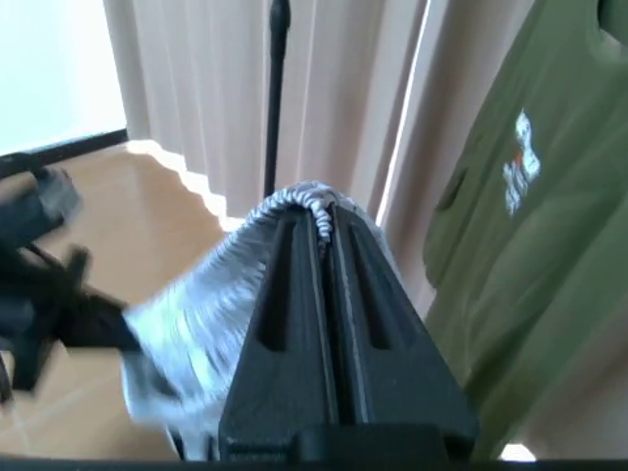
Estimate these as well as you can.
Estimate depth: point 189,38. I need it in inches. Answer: Point 189,38 sits about 41.6 inches away.
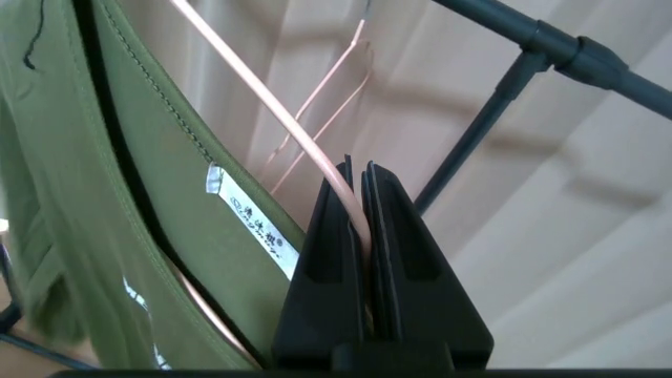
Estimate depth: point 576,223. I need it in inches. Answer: Point 576,223 sits about 26.5 inches away.
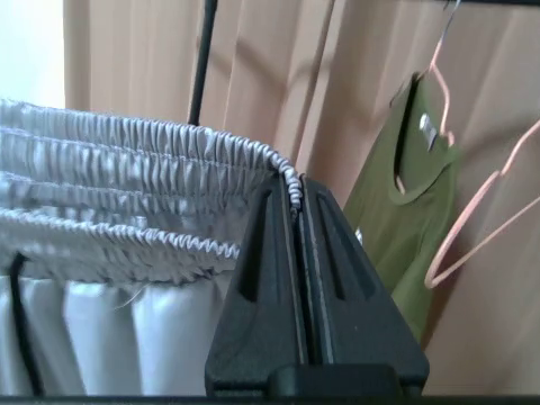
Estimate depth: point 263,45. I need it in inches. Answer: Point 263,45 sits about 26.7 inches away.
